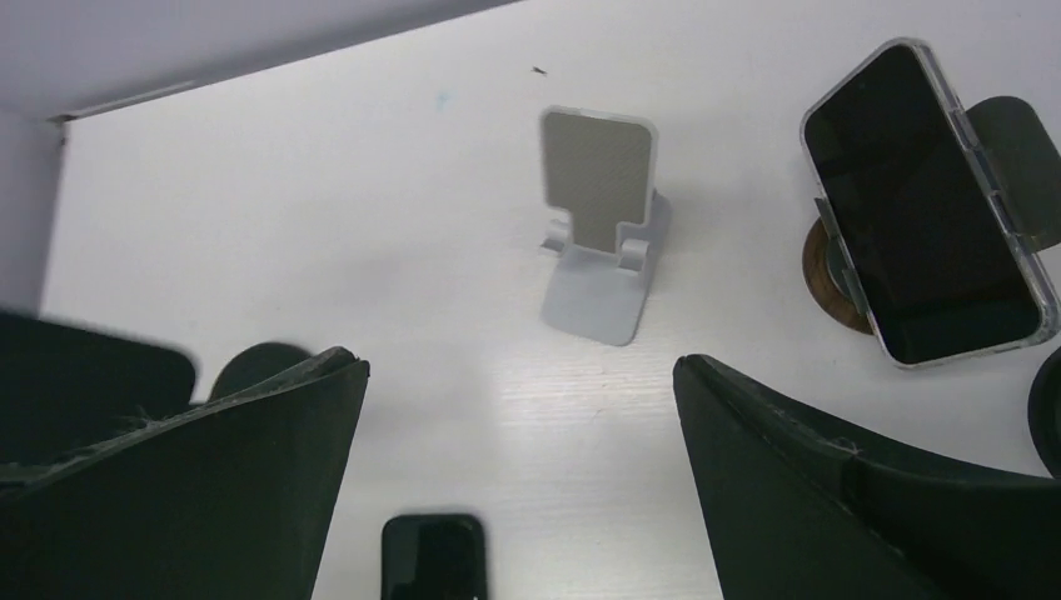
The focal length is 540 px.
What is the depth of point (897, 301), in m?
0.263
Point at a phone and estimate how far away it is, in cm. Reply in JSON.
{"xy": [952, 280], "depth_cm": 23.7}
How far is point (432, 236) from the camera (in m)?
0.427
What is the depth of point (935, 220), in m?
0.241
